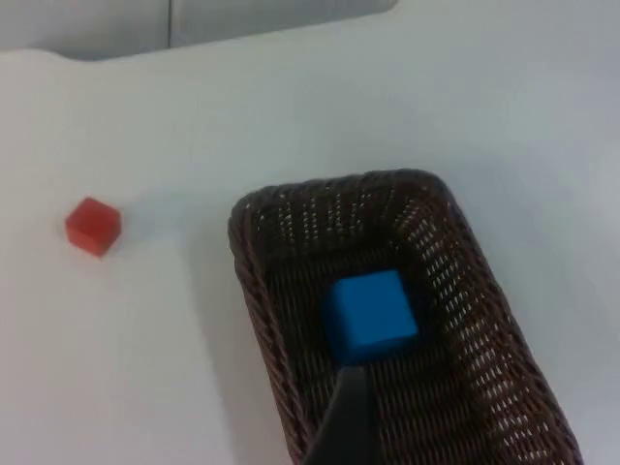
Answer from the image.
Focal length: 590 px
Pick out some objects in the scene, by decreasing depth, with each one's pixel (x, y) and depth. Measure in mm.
brown woven basket: [470, 389], 462 mm
red cube: [93, 226], 440 mm
blue cube: [366, 318], 413 mm

